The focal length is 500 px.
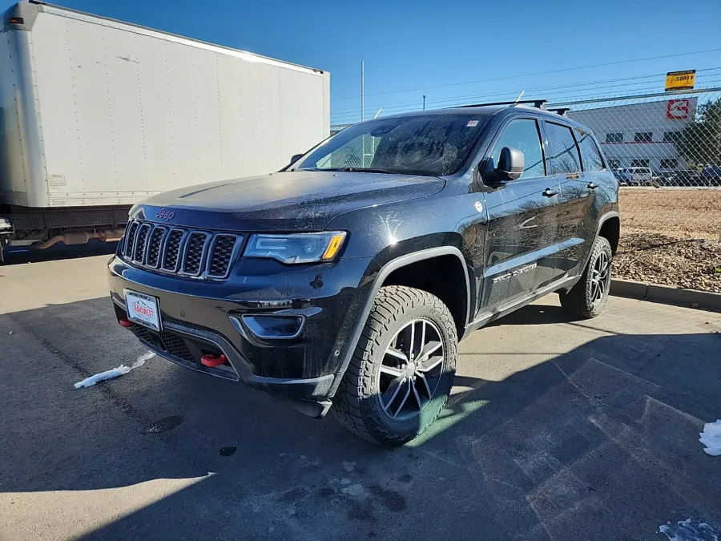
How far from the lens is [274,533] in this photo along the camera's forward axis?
83.8 inches

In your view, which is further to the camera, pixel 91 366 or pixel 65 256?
pixel 65 256

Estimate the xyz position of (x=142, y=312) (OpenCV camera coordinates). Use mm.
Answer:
(-1141, 219, 2604)

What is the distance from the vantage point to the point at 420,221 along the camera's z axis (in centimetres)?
261

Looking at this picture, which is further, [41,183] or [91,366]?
[41,183]

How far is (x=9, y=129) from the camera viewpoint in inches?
283

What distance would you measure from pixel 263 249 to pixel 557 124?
317cm

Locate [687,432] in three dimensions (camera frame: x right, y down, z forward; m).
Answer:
(1.94, 0.96, 2.94)

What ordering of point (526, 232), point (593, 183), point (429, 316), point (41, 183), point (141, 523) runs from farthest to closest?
1. point (41, 183)
2. point (593, 183)
3. point (526, 232)
4. point (429, 316)
5. point (141, 523)

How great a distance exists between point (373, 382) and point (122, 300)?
4.91ft

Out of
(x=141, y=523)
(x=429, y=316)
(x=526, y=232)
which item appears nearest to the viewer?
(x=141, y=523)

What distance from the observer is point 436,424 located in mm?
3045

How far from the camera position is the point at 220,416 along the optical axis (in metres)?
3.12

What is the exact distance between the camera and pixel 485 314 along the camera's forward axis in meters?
3.32

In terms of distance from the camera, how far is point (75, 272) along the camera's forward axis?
7551 mm

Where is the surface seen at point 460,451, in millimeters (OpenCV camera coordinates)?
(550, 998, 2734)

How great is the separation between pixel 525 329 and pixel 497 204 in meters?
2.08

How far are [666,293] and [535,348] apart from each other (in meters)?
2.56

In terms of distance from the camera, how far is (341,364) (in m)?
2.34

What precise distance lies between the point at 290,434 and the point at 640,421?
2.14 metres

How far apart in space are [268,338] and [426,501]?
3.52 ft

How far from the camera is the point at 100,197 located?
7.74 meters

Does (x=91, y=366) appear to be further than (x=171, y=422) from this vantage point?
Yes
